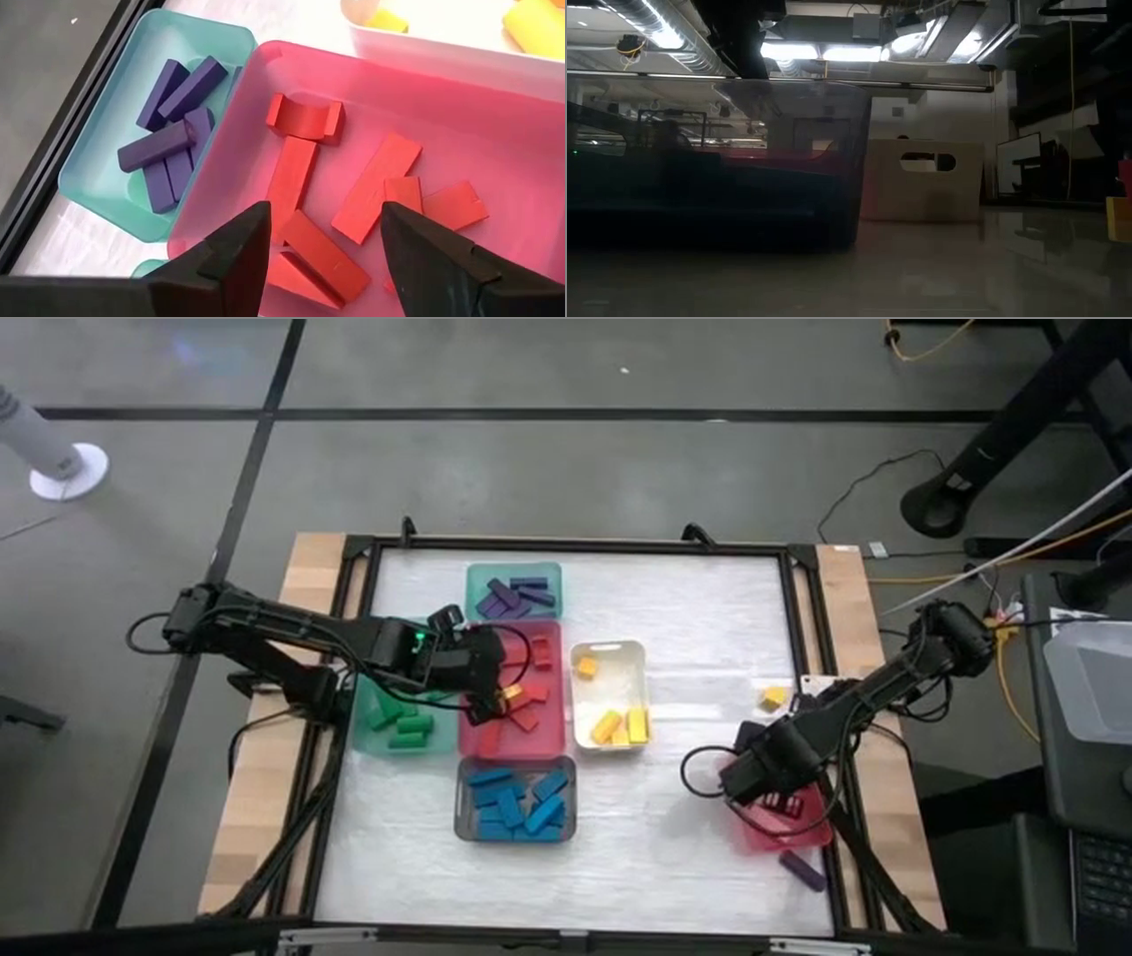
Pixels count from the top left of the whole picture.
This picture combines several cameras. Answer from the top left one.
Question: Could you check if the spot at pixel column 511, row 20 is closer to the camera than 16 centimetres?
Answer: No.

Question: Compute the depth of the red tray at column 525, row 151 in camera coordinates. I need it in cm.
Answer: Looks like 24.3 centimetres.

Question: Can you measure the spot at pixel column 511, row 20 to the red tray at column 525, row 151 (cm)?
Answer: That's roughly 10.3 centimetres.

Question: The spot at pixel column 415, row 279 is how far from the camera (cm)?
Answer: That's 8.1 centimetres.

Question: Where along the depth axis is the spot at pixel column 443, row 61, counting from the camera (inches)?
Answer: 8.4 inches.

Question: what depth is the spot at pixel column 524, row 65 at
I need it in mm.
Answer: Depth: 189 millimetres.

